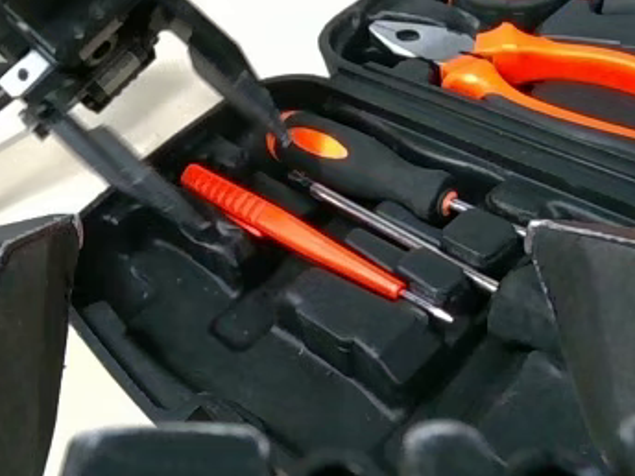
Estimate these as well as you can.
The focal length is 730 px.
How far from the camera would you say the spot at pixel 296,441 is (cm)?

The spot at pixel 296,441 sits about 20.8cm away.

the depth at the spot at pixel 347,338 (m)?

Roughly 0.213m.

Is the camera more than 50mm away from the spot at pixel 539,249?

yes

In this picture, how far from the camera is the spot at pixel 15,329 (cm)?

It's 7.2cm away.

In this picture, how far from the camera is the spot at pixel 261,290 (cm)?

It's 25.2cm away.

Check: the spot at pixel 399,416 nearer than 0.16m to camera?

no

